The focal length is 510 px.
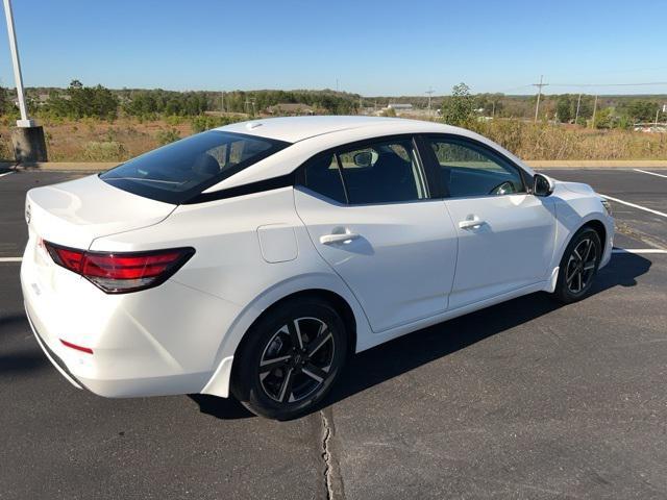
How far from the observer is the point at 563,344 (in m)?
3.88

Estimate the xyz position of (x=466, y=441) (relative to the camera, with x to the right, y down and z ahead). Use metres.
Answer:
(0.71, 1.02, 2.75)

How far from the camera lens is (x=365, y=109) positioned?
36.2 meters

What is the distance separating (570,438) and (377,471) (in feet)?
3.61

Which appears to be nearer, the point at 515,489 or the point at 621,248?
the point at 515,489

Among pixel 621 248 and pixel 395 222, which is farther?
pixel 621 248

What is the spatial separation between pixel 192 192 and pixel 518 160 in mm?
2568

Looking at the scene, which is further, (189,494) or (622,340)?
(622,340)

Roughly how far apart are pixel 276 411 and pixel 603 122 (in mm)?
76536

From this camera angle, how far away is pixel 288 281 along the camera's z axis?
258 centimetres

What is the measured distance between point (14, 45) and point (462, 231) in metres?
14.3

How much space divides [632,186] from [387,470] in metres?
11.7

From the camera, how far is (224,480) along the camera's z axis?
2.43 meters

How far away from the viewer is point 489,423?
291 cm

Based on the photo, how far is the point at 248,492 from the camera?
2.37 metres

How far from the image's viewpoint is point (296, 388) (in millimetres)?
2934

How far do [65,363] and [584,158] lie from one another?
1890cm

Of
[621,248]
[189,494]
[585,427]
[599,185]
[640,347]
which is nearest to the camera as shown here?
[189,494]

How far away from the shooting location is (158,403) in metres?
3.03

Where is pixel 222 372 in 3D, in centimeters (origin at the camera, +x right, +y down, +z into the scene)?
(-55, 61, 254)

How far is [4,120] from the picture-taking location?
1586 inches

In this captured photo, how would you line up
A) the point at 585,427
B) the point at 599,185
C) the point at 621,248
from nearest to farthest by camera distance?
the point at 585,427 → the point at 621,248 → the point at 599,185

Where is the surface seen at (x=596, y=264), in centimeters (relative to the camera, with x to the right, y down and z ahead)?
(240, 13, 469)
